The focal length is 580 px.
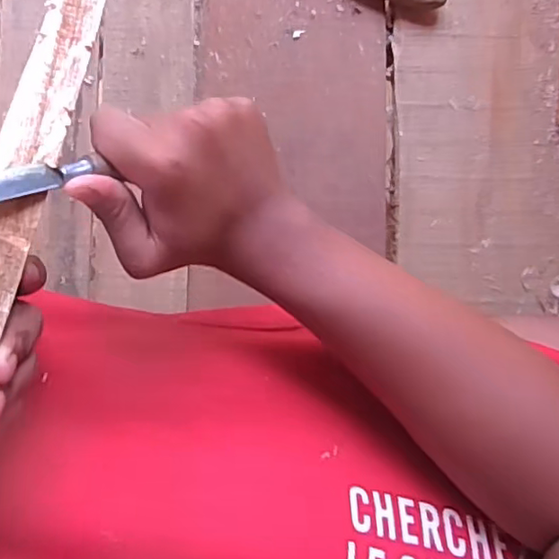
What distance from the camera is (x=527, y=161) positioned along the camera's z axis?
1.795ft

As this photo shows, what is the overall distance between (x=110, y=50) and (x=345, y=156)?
0.768 ft

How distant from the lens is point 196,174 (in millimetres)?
280

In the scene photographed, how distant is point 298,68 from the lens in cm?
51.3

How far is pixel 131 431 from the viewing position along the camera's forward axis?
363 mm

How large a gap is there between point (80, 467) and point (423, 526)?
0.657 ft

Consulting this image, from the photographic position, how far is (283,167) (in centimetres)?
52.5

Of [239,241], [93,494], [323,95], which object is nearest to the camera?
[239,241]

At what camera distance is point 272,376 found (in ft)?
1.257

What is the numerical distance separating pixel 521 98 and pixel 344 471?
369 millimetres

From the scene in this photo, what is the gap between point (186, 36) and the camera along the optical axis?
1.595ft

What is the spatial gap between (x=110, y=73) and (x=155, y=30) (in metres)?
0.056

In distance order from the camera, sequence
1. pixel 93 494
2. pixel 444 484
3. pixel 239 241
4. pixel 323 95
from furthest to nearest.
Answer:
pixel 323 95 > pixel 444 484 > pixel 93 494 > pixel 239 241

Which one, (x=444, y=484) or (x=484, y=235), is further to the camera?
(x=484, y=235)

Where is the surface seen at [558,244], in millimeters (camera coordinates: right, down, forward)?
(244, -39, 561)

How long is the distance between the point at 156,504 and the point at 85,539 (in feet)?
0.140

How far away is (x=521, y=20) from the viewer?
53.3cm

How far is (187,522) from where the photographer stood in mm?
364

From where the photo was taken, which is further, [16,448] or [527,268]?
[527,268]

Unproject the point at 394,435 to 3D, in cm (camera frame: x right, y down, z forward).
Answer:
(6.7, 9.1, 39.6)

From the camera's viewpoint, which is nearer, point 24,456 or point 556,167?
point 24,456

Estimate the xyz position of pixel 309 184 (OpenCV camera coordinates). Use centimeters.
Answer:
(2.5, -8.9, 52.5)
